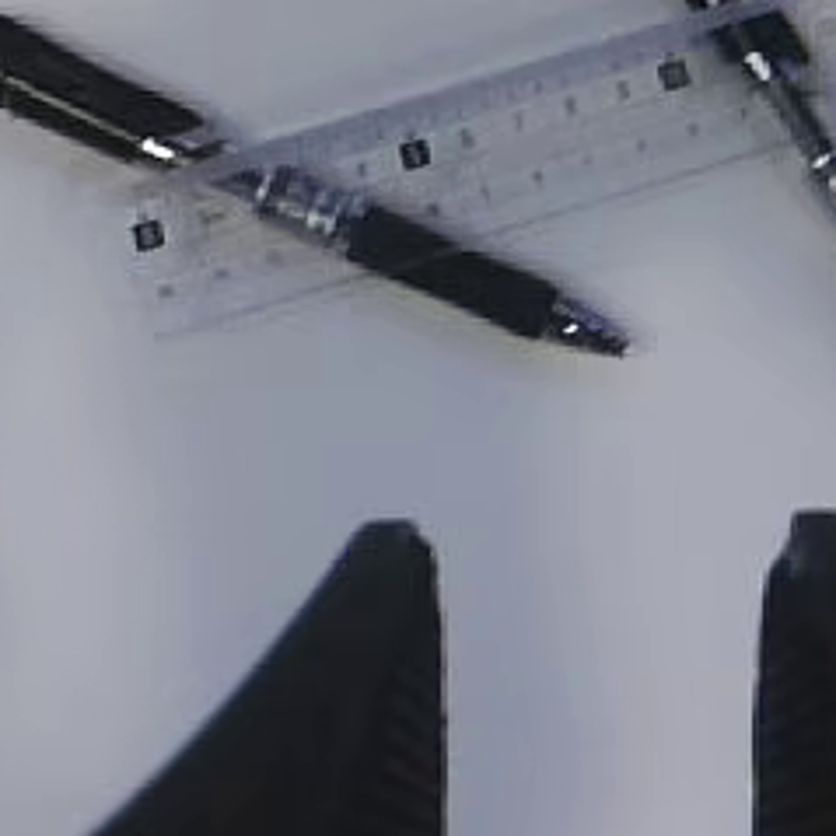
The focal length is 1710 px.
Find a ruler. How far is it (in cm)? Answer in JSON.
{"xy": [596, 120], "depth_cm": 31.2}
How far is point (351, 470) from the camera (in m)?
0.314
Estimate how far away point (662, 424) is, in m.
0.315
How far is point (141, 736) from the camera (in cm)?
30.8
